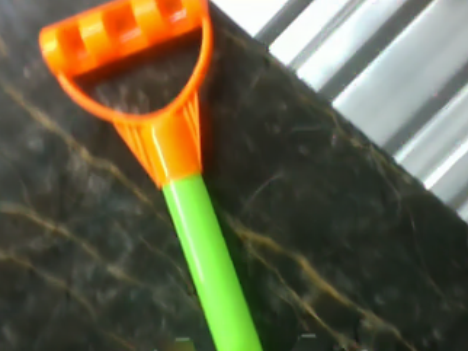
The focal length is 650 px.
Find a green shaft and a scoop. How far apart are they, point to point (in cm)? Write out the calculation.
Green shaft: at (211, 265), depth ~ 29.6 cm
Scoop: at (127, 28), depth ~ 30.6 cm
Gap across the image ~ 11.6 cm
Depth gap = 30.6 - 29.6 = 1.0 cm
Straight-line distance = sqrt(gap across the image**2 + depth gap**2) = sqrt(11.6**2 + 1.0**2) = 11.6 cm
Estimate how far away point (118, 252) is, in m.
0.320
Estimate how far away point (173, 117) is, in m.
0.298
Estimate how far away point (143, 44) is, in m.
0.306
